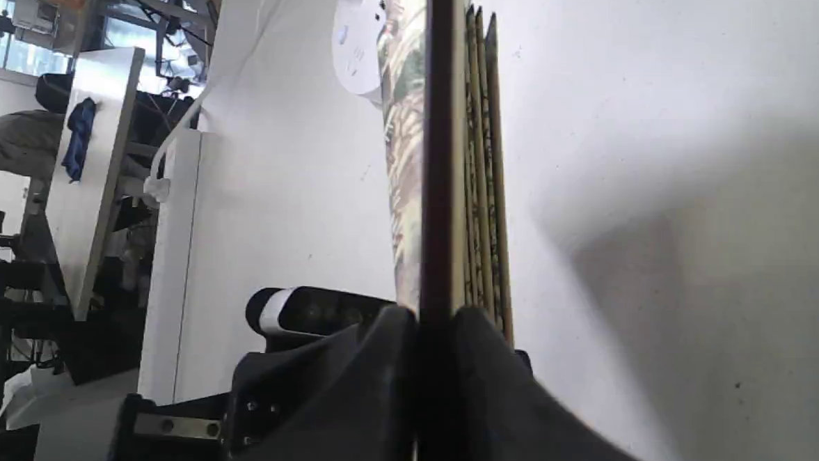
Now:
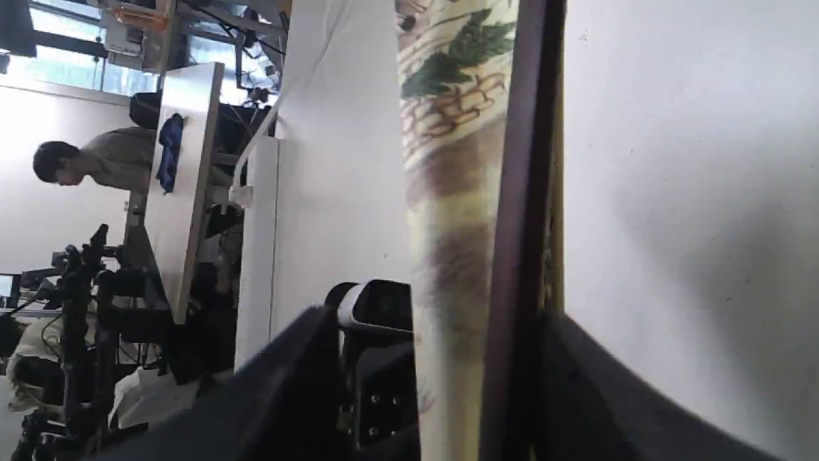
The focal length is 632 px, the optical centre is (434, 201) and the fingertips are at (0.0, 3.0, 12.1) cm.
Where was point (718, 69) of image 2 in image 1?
[636, 91]
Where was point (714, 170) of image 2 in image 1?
[630, 186]
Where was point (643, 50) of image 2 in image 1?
[572, 70]
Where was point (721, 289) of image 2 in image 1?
[629, 298]
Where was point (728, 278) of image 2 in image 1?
[637, 288]
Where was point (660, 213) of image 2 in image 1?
[578, 225]
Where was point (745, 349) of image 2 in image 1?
[649, 356]
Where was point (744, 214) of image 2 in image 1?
[653, 227]
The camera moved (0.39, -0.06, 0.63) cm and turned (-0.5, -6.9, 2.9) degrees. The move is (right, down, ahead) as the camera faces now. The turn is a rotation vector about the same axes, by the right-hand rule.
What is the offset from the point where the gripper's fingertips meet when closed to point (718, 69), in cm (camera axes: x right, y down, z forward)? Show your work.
Match in image 1: (636, 91)
Lens distortion: small
With the camera's turn undone = (636, 91) rotated by (0.5, 6.9, -2.9) degrees = (718, 67)
Shift in y = 67 - 69 = -2 px, too small to triangulate
Depth by eye ≈ 27.8 cm
Right of the camera = (x - centre x) * depth / focal length = (718 - 434) * 27.8 / 632 = 12.5 cm
Down from the camera = (y - centre y) * depth / focal length = (69 - 201) * 27.8 / 632 = -5.8 cm
Offset = (right, down, depth) - fingertips = (12.5, -5.8, 27.8) - (0.0, 3.0, 12.1) = (12.5, -8.8, 15.7) cm
Would closing now pinch that exact spot? no
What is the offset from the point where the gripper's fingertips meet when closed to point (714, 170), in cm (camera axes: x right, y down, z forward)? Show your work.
Match in image 1: (630, 186)
Lens distortion: small
With the camera's turn undone = (630, 186) rotated by (0.5, 6.9, -2.9) degrees = (716, 167)
Shift in y = 167 - 170 = -3 px, too small to triangulate
Depth by eye ≈ 27.5 cm
Right of the camera = (x - centre x) * depth / focal length = (714 - 434) * 27.5 / 632 = 12.2 cm
Down from the camera = (y - centre y) * depth / focal length = (170 - 201) * 27.5 / 632 = -1.3 cm
Offset = (right, down, depth) - fingertips = (12.2, -1.3, 27.5) - (0.0, 3.0, 12.1) = (12.2, -4.3, 15.4) cm
Would closing now pinch that exact spot? no
